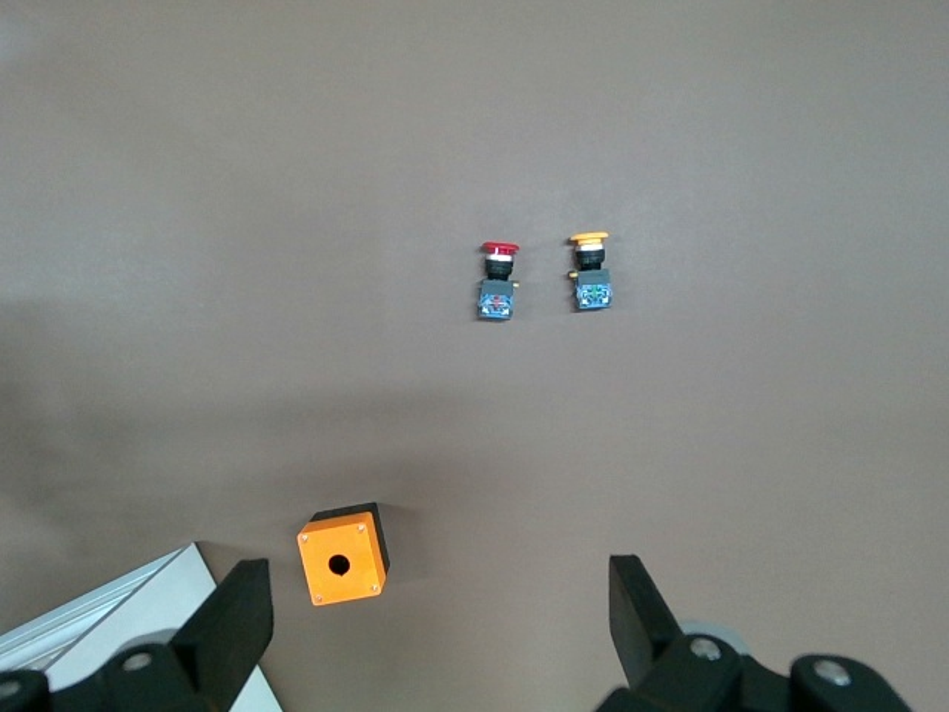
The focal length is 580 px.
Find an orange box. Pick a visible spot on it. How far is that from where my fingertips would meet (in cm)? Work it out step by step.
Where the fingertips would meet: at (440, 567), depth ~ 16.4 cm
Orange box: at (346, 555), depth ~ 57.2 cm
Forward = object depth - fingertip depth = 57.2 - 16.4 = 40.8 cm
Right of the fingertips ~ -12.1 cm
Down from the fingertips ~ 13.7 cm
Total distance = sqrt(forward**2 + right**2 + down**2) = sqrt(40.8**2 + (-12.1)**2 + 13.7**2) = 44.7 cm
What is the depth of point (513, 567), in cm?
64.1
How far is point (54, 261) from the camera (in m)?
0.611
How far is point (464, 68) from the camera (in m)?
0.586
